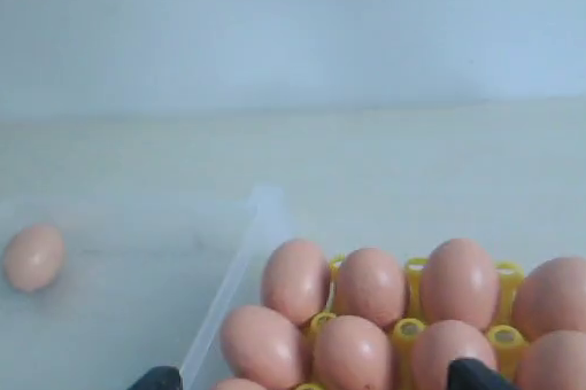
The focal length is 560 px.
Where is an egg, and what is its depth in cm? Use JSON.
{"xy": [460, 277], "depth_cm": 29.6}
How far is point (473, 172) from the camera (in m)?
0.457
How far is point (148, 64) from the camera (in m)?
0.576
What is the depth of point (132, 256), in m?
0.467
